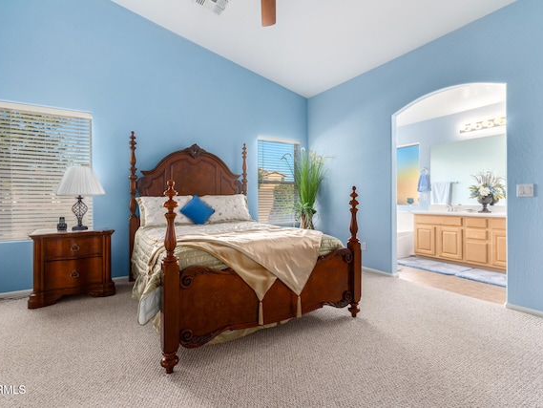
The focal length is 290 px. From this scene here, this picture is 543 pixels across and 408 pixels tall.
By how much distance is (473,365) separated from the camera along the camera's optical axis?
193cm

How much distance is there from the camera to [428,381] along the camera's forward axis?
175cm

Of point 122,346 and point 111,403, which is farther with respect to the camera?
point 122,346

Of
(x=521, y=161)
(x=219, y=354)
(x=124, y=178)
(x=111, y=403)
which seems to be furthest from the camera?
(x=124, y=178)

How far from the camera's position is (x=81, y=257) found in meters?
3.08

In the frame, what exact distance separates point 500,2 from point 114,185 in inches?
184

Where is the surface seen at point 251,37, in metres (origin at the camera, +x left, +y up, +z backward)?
(0.27, 2.23, -3.91)

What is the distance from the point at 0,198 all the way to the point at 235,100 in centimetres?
325

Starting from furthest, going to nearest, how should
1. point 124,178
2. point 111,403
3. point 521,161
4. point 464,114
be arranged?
point 464,114 > point 124,178 > point 521,161 > point 111,403

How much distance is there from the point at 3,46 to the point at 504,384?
17.2 ft

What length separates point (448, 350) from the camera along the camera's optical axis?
6.96ft

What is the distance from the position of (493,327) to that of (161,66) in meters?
4.76

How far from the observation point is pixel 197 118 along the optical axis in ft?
14.1

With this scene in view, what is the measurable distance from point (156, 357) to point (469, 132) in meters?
5.76

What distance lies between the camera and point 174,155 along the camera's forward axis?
13.2 feet

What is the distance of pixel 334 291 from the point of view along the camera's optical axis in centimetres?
260

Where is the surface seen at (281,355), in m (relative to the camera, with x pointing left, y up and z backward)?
(-0.07, -1.05, -2.02)

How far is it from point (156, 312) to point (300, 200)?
348 cm

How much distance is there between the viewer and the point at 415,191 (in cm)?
598

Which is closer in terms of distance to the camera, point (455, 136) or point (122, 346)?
point (122, 346)

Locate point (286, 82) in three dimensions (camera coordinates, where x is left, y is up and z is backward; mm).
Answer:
(-255, 2074, -5001)

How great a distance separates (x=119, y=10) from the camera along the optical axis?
12.2 ft
